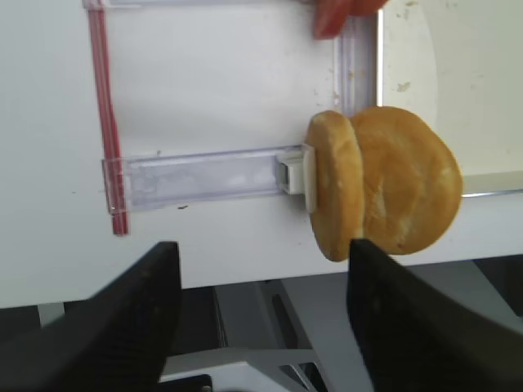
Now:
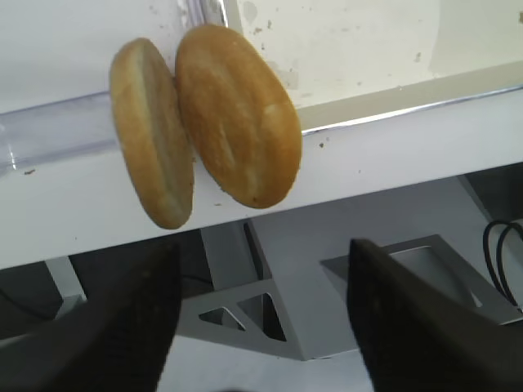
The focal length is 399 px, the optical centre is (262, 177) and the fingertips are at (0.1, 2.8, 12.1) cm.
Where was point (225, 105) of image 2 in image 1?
[395, 166]
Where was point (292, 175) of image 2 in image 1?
[446, 227]
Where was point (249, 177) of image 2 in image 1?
[400, 226]
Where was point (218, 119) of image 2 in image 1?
[380, 177]
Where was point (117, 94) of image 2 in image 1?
[338, 146]
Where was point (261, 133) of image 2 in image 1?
[432, 189]
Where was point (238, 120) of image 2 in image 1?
[408, 178]
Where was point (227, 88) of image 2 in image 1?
[403, 153]
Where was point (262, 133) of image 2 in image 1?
[434, 189]
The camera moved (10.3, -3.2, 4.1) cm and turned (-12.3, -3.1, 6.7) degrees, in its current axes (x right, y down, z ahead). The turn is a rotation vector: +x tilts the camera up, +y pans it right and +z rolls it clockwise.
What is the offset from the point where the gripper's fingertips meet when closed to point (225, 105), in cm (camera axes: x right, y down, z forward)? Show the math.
In image 1: (395, 166)
Lens distortion: small
Corrected for the turn = (395, 166) rotated by (12.3, 3.1, -6.7) degrees = (417, 60)
Parallax in x = 417 − 225 = 192 px
Pixels from centre = 417 − 262 = 155 px
Depth = (focal length × move right − pixels from centre × move ahead) ÷ parallax = (399 × 10.3 − 155 × 4.1) ÷ 192 = (4109.7 − 635.5) ÷ 192 = 3474.2 ÷ 192 = 18.1 cm
Right of the camera = (x − centre x) × depth ÷ focal length = (225 − 262) × 18.1 ÷ 399 = -1.7 cm
Down from the camera = (y − centre y) × depth ÷ focal length = (105 − 177) × 18.1 ÷ 399 = -3.3 cm
From the fingertips = (right, down, depth) − fingertips = (-1.7, -3.3, 18.1) − (0.1, 2.8, 12.1) = (-1.8, -6.1, 6.0) cm
Between the fingers? no
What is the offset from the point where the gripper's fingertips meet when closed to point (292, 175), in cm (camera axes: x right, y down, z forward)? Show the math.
In image 1: (446, 227)
Lens distortion: small
Corrected for the turn = (446, 227) rotated by (12.3, 3.1, -6.7) degrees = (473, 118)
Parallax in x = 473 − 292 = 181 px
Pixels from centre = 473 − 262 = 211 px
Depth = (focal length × move right − pixels from centre × move ahead) ÷ parallax = (399 × 10.3 − 211 × 4.1) ÷ 181 = (4109.7 − 865.1) ÷ 181 = 3244.6 ÷ 181 = 17.9 cm
Right of the camera = (x − centre x) × depth ÷ focal length = (292 − 262) × 17.9 ÷ 399 = 1.3 cm
Down from the camera = (y − centre y) × depth ÷ focal length = (175 − 177) × 17.9 ÷ 399 = -0.1 cm
From the fingertips = (right, down, depth) − fingertips = (1.3, -0.1, 17.9) − (0.1, 2.8, 12.1) = (1.2, -2.9, 5.8) cm
Between the fingers? no
